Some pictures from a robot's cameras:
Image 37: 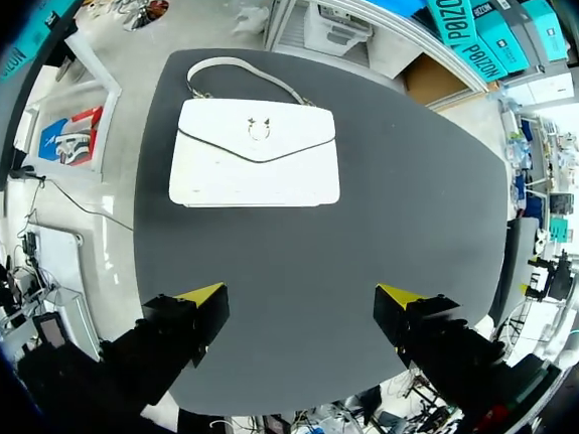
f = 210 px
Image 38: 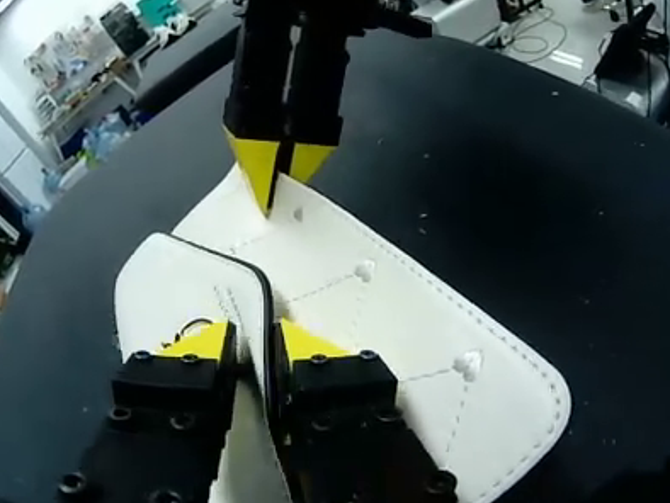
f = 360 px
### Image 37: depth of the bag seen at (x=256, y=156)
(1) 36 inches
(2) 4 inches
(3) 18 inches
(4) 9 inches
(4)

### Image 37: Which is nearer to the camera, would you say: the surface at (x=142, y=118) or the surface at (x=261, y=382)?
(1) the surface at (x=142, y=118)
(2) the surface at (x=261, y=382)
(2)

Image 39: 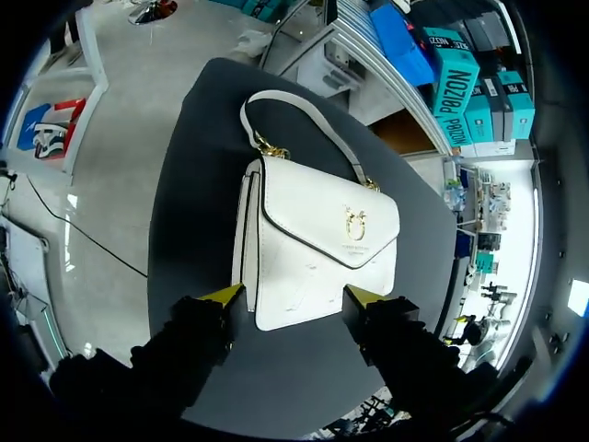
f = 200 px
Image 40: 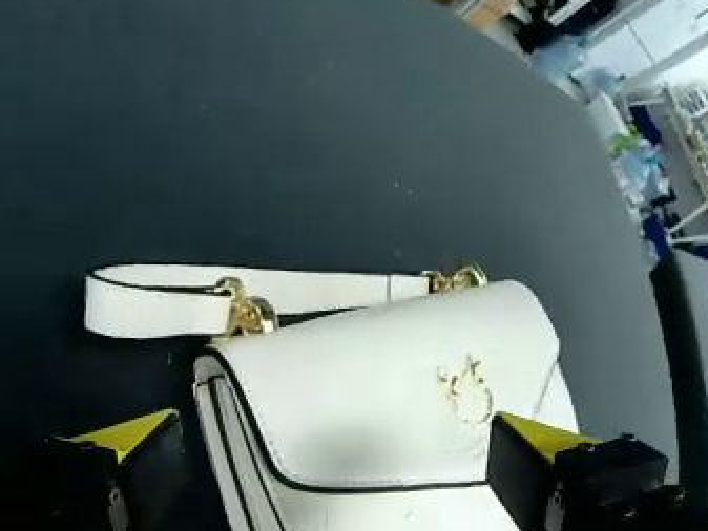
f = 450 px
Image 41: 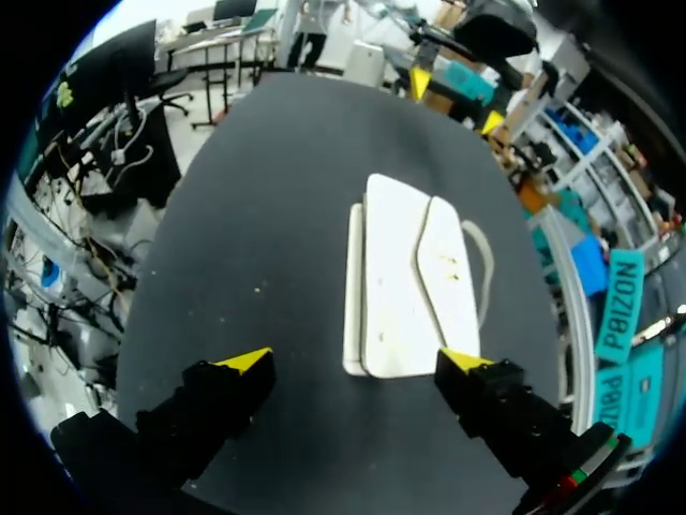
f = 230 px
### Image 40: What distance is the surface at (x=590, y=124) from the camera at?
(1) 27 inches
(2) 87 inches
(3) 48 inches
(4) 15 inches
(1)

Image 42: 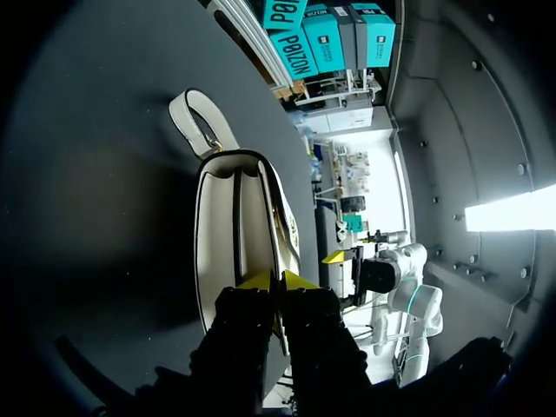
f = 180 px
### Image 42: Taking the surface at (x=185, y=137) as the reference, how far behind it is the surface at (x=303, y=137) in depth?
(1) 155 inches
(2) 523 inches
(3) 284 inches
(1)

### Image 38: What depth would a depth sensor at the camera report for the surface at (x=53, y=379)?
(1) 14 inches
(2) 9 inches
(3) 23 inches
(2)

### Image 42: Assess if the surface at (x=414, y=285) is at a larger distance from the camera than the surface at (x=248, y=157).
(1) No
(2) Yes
(2)

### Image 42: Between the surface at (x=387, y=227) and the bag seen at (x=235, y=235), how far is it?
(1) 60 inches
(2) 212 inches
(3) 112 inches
(2)

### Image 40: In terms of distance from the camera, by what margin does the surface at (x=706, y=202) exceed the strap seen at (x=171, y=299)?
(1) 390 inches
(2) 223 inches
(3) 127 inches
(3)

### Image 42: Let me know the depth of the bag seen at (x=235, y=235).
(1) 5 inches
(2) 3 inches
(1)

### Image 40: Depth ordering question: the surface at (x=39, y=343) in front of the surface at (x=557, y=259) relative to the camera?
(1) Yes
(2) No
(1)

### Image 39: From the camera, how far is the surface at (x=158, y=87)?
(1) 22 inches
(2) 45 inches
(1)

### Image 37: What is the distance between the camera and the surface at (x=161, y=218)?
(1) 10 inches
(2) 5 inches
(1)

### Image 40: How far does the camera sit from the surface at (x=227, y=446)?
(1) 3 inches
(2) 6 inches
(2)

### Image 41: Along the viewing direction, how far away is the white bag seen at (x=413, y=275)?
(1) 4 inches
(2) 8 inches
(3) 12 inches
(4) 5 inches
(2)

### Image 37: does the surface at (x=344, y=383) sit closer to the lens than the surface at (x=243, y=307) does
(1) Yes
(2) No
(2)

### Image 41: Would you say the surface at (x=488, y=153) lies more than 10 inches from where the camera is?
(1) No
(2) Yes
(2)

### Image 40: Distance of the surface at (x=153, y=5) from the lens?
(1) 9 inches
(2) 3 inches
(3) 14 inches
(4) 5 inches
(1)

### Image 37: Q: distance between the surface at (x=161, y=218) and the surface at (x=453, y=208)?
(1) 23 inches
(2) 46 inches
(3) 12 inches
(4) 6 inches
(1)

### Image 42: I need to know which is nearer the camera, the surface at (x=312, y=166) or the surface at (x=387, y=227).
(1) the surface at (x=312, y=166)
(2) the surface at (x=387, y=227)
(1)

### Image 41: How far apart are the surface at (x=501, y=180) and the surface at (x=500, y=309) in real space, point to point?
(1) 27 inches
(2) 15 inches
(2)

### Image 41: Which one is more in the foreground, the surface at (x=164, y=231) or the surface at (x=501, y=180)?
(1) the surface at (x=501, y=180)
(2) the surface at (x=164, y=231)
(2)

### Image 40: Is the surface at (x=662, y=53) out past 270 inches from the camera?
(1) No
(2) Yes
(1)

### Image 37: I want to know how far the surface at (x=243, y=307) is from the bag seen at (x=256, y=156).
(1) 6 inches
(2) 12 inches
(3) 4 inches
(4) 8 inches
(4)

